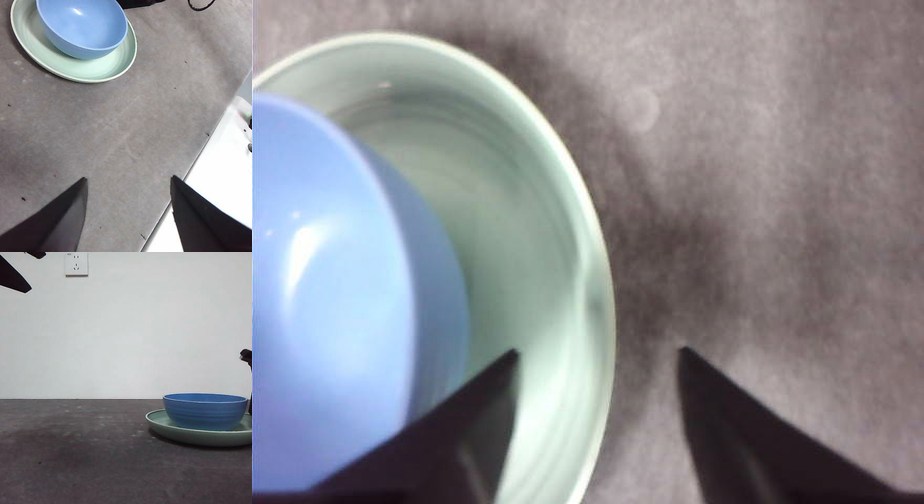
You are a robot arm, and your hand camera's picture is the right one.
1. What distance separates the spot at pixel (861, 51) from the camera? Tell me briefly.
That's 13.9 centimeters.
2. The bowl at (337, 285) is how far from the camera? Tell me briefly.
Around 18.4 centimeters.
3. The spot at pixel (750, 119) — depth? Tell me briefly.
Approximately 14.7 centimeters.
4. Distance, the spot at pixel (861, 51) to the bowl at (337, 285)? Tell me briefly.
That's roughly 19.7 centimeters.
5. Work out how far the spot at pixel (785, 339) is from the camera's viewpoint. Tell me briefly.
Around 13.8 centimeters.
6. What's nearer the camera in this picture, the spot at pixel (286, 53) or the spot at pixel (643, 74)? Tell me briefly.
Closer: the spot at pixel (643, 74)
